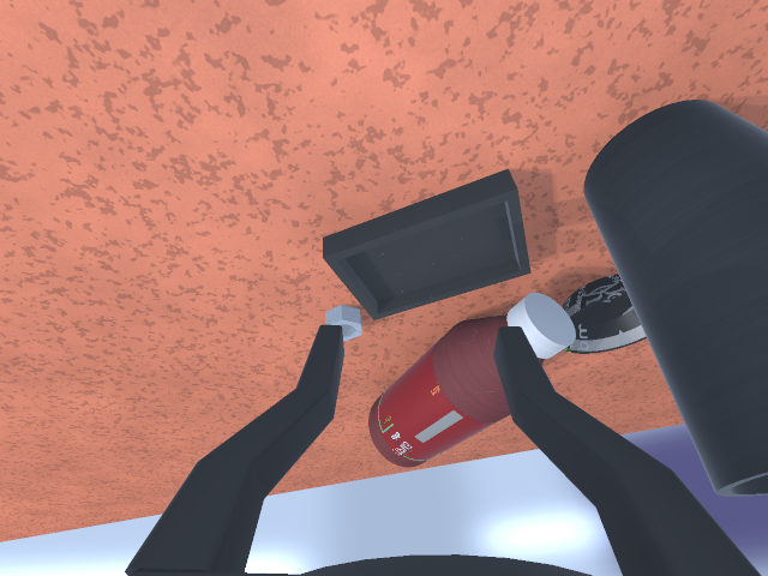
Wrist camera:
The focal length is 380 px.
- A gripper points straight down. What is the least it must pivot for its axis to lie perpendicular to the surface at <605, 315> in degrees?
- Roughly 1 degree.
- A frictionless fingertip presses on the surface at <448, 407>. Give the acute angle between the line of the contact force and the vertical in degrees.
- Roughly 45 degrees.
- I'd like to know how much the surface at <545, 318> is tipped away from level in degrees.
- Roughly 90 degrees.
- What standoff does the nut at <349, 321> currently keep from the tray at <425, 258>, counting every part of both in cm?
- Roughly 0.9 cm.
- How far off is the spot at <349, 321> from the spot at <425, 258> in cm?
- Roughly 5.5 cm.
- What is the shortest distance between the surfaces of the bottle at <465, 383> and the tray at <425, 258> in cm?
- Roughly 1.1 cm.
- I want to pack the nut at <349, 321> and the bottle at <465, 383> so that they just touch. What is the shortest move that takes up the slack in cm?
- Roughly 4.2 cm.
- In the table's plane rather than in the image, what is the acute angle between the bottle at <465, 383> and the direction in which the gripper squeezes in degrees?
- Roughly 64 degrees.
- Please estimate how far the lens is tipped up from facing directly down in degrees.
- Roughly 52 degrees.
